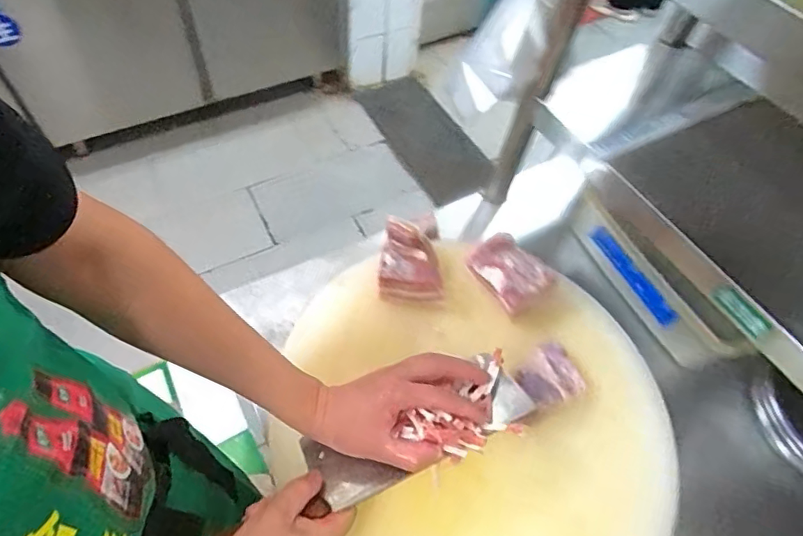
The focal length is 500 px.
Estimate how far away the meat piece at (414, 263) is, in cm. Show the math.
Opposite edges: (409, 220), (409, 300)
Actual size: about 10.6 cm
Apparent size = 300 - 220 = 80 px
Depth = focal length * actual size / apparent size = 500 * 10.6 / 80 = 66.2 cm
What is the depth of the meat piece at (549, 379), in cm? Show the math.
Opposite edges: (536, 347), (571, 399)
Actual size: about 7.2 cm
Apparent size = sqrt((571 - 536)^2 + (399 - 347)^2) = 63 px
Depth = focal length * actual size / apparent size = 500 * 7.2 / 63 = 57.1 cm
